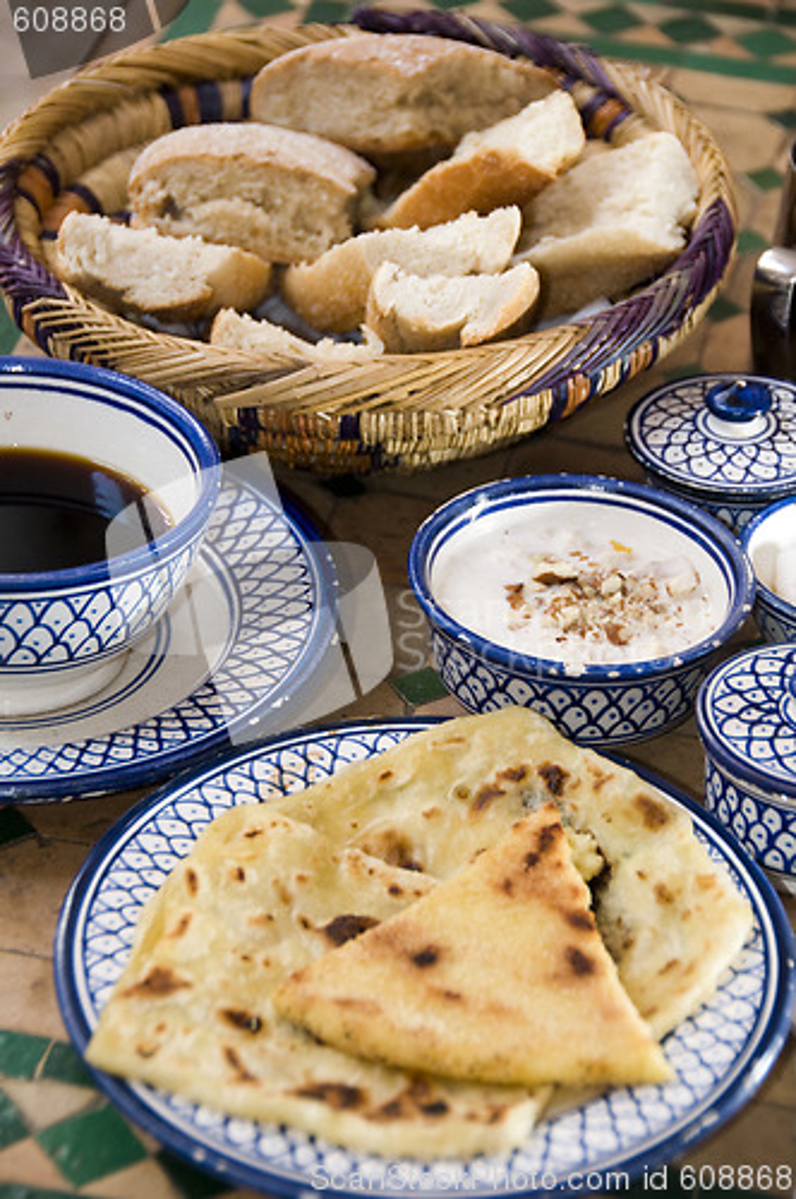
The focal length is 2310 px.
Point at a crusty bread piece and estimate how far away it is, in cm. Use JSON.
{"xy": [394, 89], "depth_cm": 88.2}
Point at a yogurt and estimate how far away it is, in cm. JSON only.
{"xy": [576, 586], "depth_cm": 73.4}
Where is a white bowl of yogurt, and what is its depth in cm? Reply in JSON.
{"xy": [579, 600], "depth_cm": 72.6}
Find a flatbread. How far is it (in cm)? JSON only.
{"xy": [602, 828], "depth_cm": 63.4}
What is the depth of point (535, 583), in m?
0.734
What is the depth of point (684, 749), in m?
0.723
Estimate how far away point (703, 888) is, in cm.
60.9
